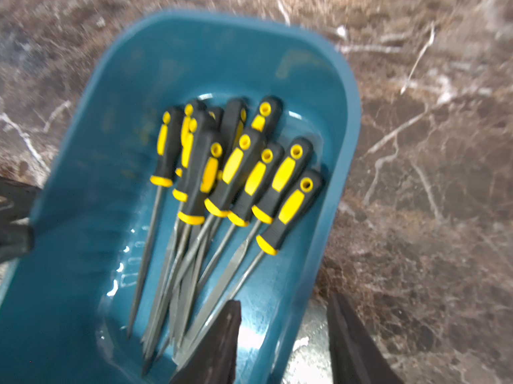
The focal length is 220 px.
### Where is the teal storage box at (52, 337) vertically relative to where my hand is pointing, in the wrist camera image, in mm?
down by 66mm

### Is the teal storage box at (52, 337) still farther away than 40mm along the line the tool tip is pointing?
no

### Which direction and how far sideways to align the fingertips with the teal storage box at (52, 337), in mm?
left by 153mm

